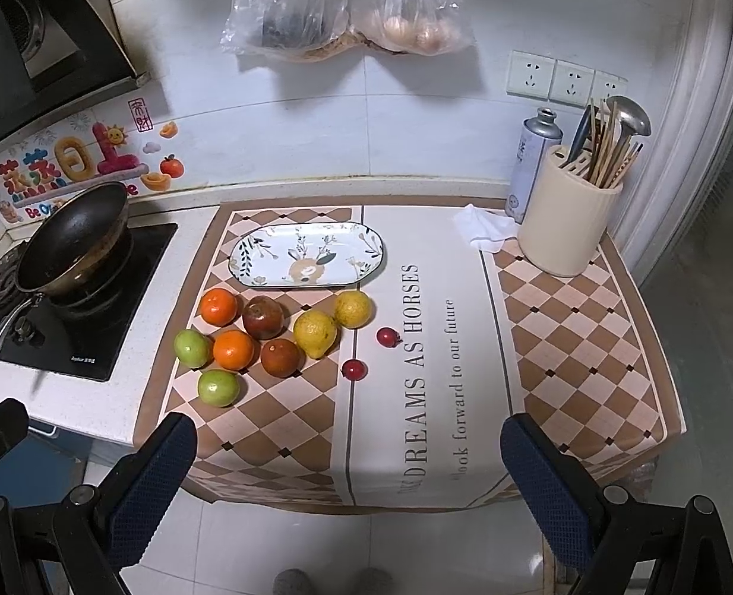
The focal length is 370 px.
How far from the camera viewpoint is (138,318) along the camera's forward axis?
1.934 feet

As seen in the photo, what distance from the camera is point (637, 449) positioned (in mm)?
422

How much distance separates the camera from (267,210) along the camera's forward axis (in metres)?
0.76

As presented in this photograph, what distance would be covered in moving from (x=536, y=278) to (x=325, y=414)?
17.21 inches

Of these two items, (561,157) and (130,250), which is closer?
(561,157)

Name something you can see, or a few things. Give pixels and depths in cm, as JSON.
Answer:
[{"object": "cherries", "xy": [353, 369], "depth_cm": 50.0}, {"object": "spray can", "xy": [533, 165], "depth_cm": 60.5}, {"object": "plate", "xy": [306, 255], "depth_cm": 65.7}, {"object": "beige utensil holder", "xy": [567, 231], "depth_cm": 54.6}]

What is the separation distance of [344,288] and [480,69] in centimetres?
47.2

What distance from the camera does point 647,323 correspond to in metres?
0.55

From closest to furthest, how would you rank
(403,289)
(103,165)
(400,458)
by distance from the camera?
(400,458) < (403,289) < (103,165)

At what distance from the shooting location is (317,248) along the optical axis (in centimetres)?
66.8

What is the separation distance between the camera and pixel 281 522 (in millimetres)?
1010

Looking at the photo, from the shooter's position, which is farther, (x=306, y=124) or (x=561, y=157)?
(x=306, y=124)

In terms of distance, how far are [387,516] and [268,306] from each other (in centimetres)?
86.9

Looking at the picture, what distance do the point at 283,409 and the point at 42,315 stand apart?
65.0 cm

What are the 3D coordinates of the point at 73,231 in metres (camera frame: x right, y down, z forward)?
(-0.668, -0.161, 0.638)

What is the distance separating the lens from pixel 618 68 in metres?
0.48

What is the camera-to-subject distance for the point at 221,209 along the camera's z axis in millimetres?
774

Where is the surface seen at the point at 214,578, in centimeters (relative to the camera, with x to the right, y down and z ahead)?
(-49.3, 93.2, 87.5)
